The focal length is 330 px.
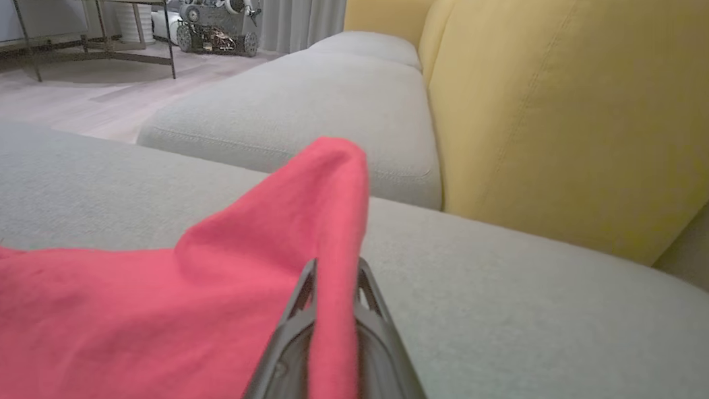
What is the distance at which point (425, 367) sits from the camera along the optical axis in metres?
0.19

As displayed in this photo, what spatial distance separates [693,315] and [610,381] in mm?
173

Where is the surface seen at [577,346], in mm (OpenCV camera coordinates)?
(155, 101, 226)

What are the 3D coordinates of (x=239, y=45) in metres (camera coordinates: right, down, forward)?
(-1.030, -1.368, 3.083)

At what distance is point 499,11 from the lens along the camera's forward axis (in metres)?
0.59

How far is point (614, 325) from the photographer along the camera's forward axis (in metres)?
0.26

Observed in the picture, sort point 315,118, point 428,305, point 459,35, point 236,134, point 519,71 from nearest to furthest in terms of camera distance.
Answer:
point 428,305, point 519,71, point 236,134, point 315,118, point 459,35

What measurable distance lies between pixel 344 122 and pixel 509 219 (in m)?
0.33

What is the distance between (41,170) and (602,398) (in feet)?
1.65

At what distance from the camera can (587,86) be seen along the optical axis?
406 mm

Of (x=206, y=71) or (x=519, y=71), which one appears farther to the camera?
(x=206, y=71)

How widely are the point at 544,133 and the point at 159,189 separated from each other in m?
0.45

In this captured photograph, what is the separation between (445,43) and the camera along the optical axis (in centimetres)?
121.5

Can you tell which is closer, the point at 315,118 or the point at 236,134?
the point at 236,134

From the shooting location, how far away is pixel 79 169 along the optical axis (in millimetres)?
325

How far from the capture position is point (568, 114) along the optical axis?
42.1cm

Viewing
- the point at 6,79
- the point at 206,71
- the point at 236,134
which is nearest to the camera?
the point at 236,134

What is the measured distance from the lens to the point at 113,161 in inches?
14.09

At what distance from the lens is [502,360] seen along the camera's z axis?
0.663 feet

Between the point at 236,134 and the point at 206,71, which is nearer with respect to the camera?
the point at 236,134

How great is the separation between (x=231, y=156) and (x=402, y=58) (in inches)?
51.81

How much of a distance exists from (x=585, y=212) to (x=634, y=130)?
115mm

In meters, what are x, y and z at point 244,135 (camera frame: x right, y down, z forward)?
(-0.187, -0.107, 0.570)
